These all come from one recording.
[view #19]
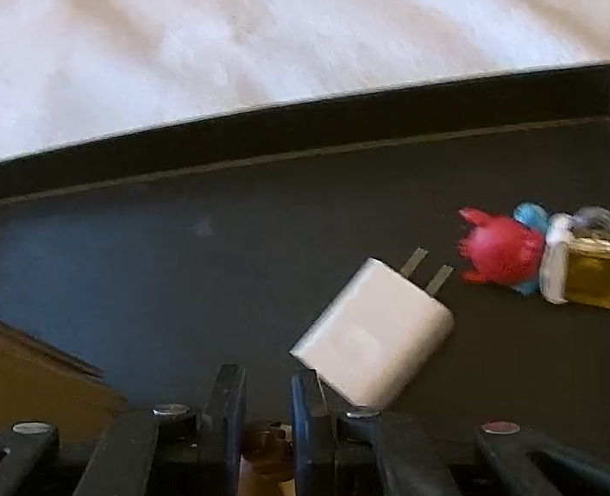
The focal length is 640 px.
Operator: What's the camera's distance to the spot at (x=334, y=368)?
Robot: 22.2 cm
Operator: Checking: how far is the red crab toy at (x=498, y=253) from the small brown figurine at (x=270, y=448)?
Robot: 12.7 cm
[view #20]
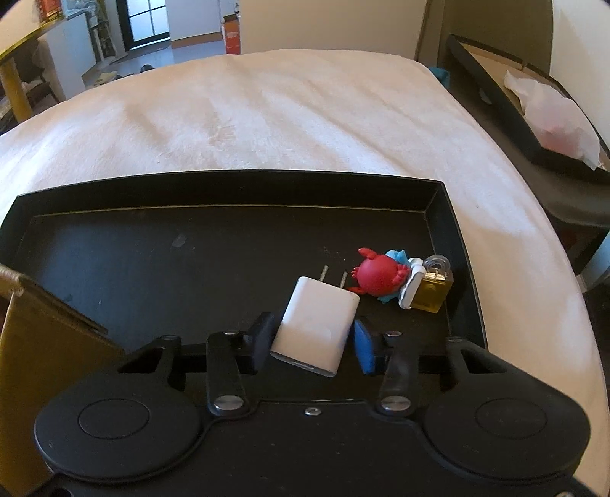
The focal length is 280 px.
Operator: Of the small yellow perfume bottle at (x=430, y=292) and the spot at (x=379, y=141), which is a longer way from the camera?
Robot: the spot at (x=379, y=141)
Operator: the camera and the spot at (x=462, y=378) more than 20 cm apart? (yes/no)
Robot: no
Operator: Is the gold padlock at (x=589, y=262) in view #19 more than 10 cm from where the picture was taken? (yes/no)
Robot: yes
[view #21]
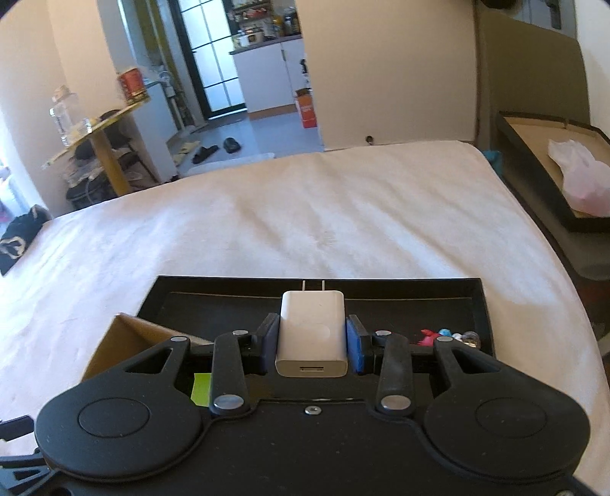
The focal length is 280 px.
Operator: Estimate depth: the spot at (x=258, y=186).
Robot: 56.6 cm
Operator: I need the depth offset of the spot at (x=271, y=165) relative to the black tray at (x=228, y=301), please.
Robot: 28.5 cm
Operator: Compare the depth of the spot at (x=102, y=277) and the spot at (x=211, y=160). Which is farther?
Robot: the spot at (x=211, y=160)
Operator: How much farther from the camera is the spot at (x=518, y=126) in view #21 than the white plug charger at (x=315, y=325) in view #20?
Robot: 34.3 cm
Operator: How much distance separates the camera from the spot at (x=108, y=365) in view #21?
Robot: 21.1 cm
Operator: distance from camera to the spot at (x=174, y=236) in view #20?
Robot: 18.7 cm
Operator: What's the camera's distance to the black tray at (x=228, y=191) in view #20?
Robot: 19.2 cm
